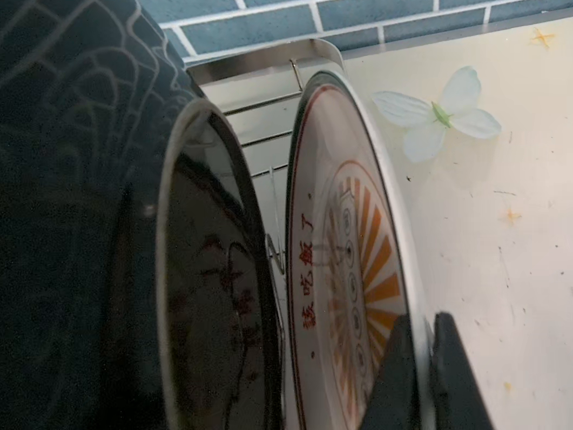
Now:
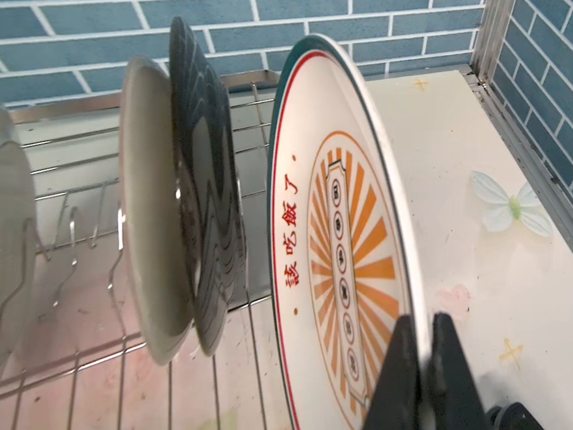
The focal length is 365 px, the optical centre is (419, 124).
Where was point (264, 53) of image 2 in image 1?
[314, 4]
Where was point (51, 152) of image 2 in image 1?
hidden
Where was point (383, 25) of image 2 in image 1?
out of view
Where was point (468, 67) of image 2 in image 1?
out of view
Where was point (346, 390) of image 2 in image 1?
out of view
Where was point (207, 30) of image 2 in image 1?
out of view
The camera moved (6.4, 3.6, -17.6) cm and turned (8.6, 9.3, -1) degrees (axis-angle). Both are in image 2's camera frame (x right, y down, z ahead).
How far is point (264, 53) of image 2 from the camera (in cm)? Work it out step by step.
Same point in image 1: (314, 4)
Lens distortion: small, but non-square pixels can throw off triangulation
Depth ≈ 52.4 cm
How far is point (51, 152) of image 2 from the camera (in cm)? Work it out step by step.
Same point in image 1: hidden, so can't triangulate
Depth ≈ 42.5 cm
